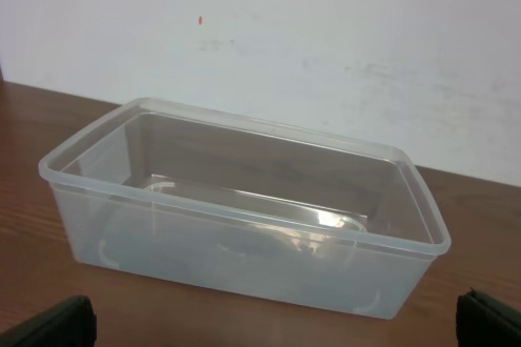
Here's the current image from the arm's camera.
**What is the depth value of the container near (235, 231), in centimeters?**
25.7

